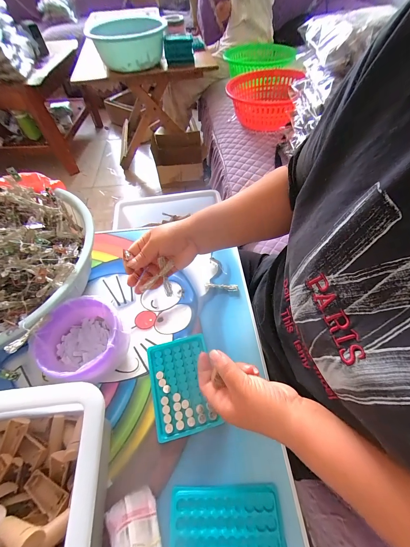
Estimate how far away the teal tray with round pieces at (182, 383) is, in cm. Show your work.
Endpoints: (171, 341), (191, 435)
Real size ≈ 14.8 cm
Size in the image = √((191 − 171)² + (435 − 341)²) = 96 px
Focal length ≈ 220 px
Depth = focal length × real size / size in the image = 220 × 14.8 / 96 = 33.9 cm
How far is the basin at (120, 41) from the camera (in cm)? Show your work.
Endpoints: (84, 33), (165, 33)
Real size ≈ 37.3 cm
Size in the image = 165 − 84 = 81 px
Depth = focal length × real size / size in the image = 220 × 37.3 / 81 = 101.3 cm
